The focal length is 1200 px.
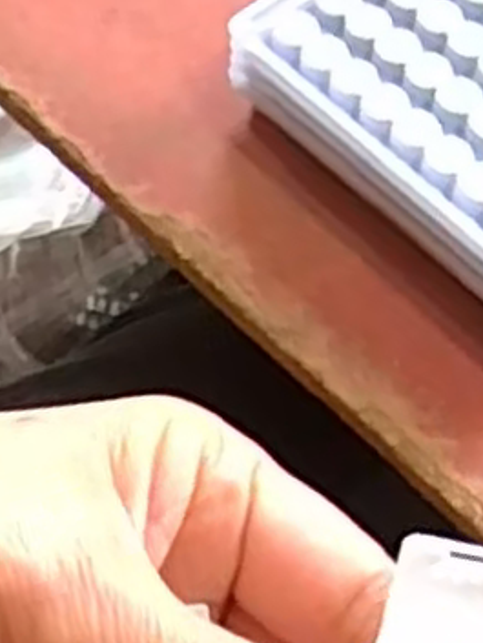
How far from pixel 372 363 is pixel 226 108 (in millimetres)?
89

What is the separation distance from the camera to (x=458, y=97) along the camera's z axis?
0.31 m

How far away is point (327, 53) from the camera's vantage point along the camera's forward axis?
0.32 metres

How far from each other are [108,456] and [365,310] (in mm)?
136

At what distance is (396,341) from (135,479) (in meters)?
0.13

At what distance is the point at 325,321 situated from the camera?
31.2cm

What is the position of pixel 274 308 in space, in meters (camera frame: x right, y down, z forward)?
(0.009, -0.003, 0.314)

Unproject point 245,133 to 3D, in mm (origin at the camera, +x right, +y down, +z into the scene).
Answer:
(1, -53, 343)

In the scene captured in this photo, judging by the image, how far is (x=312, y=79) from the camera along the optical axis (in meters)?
0.32

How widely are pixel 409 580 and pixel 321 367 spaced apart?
4.96 inches

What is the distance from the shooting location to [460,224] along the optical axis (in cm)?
29.4

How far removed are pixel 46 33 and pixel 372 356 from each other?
0.14 meters

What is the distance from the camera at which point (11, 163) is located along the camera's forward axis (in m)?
0.74

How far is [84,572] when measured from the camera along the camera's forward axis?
0.17m

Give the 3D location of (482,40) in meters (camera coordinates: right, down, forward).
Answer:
(0.065, -0.075, 0.321)

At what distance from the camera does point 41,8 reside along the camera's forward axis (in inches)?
14.45

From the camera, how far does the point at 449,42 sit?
0.32 m
